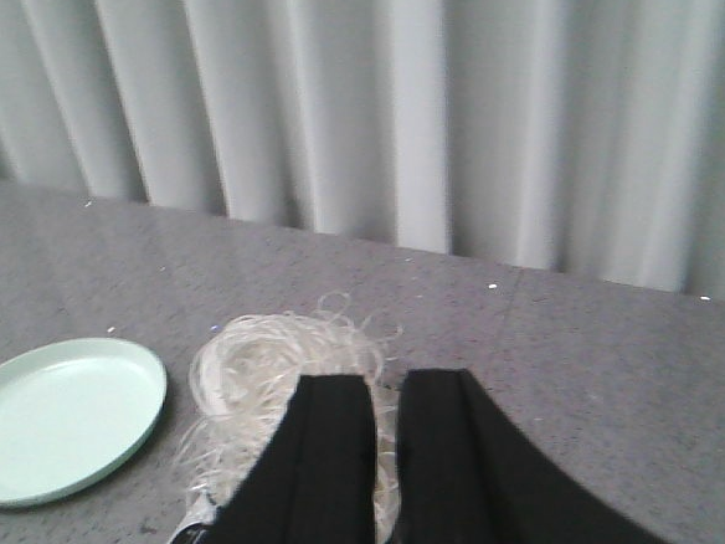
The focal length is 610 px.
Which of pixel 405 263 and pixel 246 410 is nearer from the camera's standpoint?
pixel 246 410

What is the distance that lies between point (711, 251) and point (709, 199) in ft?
0.214

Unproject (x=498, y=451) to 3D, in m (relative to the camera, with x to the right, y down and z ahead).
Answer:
(0.018, 0.024, 0.082)

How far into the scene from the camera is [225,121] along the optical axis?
2.514 feet

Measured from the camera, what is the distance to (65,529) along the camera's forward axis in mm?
451

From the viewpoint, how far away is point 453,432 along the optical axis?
0.302ft

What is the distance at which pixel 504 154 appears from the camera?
2.201 ft

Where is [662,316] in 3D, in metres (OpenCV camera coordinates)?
(0.308, 0.045, 0.629)

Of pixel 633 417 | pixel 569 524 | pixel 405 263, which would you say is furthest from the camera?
pixel 405 263

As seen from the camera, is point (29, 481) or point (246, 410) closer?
point (246, 410)

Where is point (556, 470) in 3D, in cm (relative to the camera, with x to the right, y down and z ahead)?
(2.5, 2.5, 7.8)

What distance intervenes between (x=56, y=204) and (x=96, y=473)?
22.21 inches

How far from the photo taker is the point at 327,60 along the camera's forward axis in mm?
677

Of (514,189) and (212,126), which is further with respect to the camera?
(212,126)

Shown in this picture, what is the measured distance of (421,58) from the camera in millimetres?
628

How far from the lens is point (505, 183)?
688mm

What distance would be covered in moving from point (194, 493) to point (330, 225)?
407mm

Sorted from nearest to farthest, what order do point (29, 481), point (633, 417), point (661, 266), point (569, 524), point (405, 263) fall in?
point (569, 524) < point (29, 481) < point (633, 417) < point (661, 266) < point (405, 263)

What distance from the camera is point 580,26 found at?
57.3 centimetres

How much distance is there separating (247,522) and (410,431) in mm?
29

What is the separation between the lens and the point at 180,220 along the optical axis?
848 mm

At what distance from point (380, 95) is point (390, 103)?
17mm

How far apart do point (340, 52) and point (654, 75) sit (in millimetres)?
323
